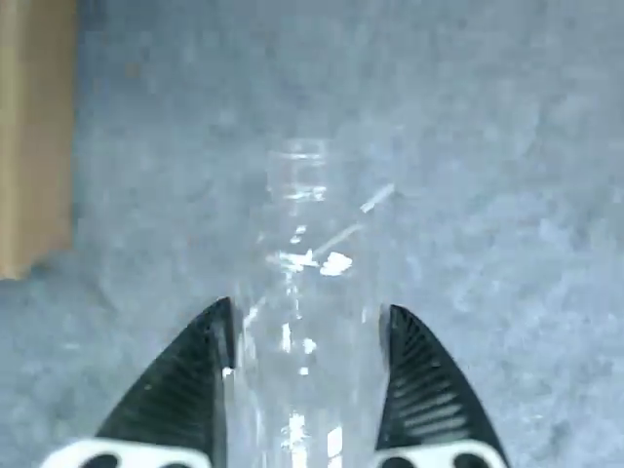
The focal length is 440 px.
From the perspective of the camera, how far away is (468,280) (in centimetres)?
20.4

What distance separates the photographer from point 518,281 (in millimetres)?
205

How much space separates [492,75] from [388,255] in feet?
0.287

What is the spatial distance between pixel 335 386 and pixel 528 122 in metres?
0.151

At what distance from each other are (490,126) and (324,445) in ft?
0.577

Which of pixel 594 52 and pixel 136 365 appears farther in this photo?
pixel 136 365

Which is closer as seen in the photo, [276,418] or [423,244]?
[423,244]

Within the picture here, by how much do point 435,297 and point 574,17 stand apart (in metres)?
0.130

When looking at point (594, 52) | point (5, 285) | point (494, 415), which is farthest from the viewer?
point (494, 415)

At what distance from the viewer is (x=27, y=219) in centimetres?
16.4

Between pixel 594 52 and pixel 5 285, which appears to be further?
pixel 5 285

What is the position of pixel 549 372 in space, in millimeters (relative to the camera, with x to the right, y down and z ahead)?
(112, 68, 219)

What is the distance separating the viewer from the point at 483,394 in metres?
0.223

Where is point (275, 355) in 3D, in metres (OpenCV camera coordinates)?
(-0.023, 0.059, 0.214)

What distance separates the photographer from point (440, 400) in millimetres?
89

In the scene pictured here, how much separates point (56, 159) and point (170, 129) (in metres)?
0.046

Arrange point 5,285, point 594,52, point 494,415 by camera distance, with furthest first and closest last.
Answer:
point 494,415
point 5,285
point 594,52

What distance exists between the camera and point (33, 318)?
207 millimetres

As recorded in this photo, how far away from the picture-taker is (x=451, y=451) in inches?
2.99

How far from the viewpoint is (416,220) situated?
19.7cm

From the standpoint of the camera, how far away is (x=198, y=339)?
0.105 meters

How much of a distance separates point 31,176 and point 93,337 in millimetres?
86

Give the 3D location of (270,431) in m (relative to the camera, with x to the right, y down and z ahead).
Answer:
(-0.027, 0.101, 0.227)
